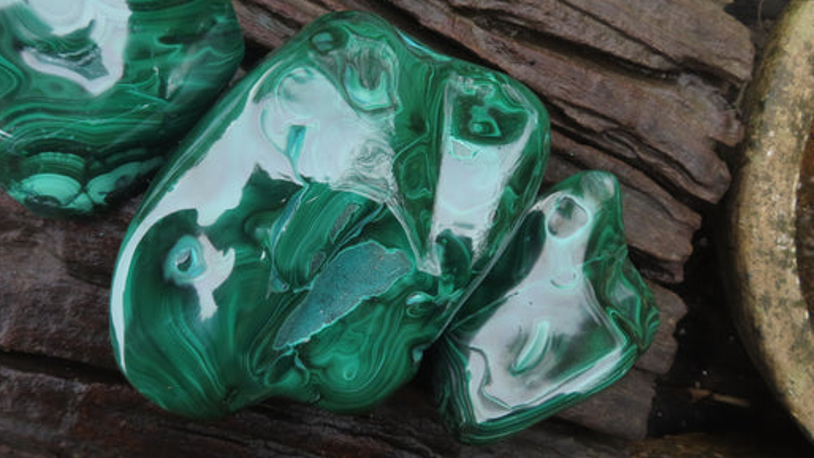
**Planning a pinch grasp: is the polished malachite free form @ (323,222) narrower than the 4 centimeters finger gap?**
nope

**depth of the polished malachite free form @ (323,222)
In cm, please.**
21.1 centimeters

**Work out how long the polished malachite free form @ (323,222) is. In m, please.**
0.110 meters

